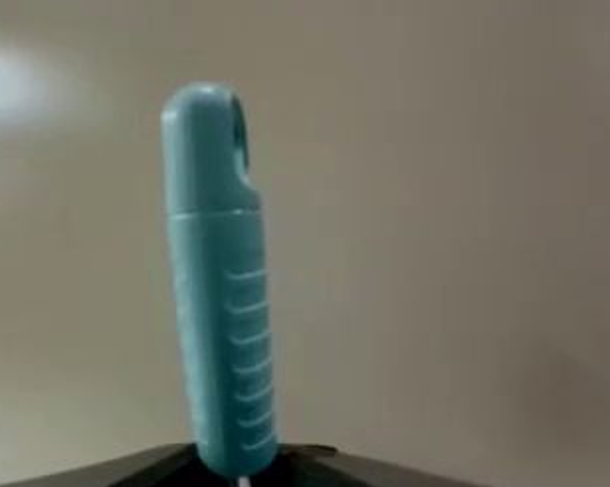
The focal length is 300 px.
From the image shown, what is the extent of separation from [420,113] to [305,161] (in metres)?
0.065

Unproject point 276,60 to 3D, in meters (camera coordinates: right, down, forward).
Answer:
(-0.012, -0.096, 0.150)

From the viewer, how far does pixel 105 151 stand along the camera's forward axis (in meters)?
0.146

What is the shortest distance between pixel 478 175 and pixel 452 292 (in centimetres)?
6.3

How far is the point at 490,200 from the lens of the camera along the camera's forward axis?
15.6 cm

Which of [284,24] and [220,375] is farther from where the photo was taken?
[284,24]

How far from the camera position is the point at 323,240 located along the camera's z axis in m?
0.151

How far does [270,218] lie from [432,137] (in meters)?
0.093

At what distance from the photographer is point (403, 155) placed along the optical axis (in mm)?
152

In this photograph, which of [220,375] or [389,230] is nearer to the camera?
[220,375]

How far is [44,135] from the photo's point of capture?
0.472 feet

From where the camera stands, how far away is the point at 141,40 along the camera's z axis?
0.483ft

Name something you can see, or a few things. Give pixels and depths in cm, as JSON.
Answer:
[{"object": "beige wall panel", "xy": [456, 189], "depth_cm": 15.5}]

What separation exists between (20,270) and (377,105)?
237 millimetres

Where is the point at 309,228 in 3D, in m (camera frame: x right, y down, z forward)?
(0.003, -0.007, 0.151)

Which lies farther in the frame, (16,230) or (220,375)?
(16,230)

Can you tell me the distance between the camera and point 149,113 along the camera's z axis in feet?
0.483

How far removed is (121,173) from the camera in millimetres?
146
